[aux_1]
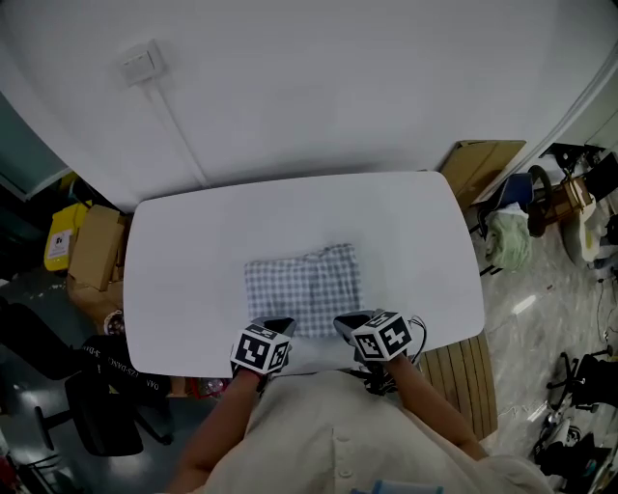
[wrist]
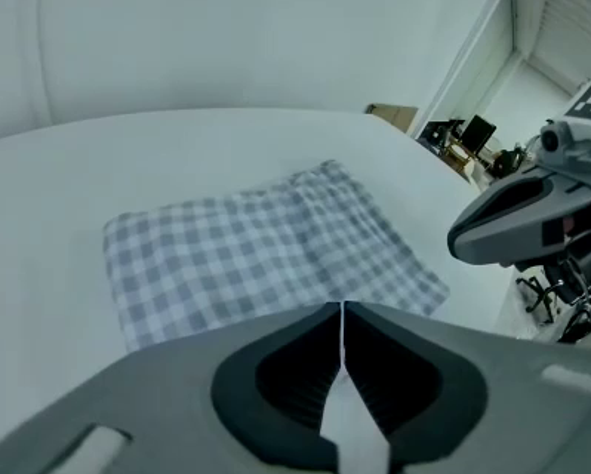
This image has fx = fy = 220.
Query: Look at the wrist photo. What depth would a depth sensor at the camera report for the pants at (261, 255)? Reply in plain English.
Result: Roughly 8.1 in from the viewpoint.
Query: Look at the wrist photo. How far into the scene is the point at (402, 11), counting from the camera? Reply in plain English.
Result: 19.7 in or so.
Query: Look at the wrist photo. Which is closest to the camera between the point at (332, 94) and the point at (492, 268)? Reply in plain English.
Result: Looks like the point at (492, 268).
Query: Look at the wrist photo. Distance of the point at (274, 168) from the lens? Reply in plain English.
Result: Maybe 12.9 in.
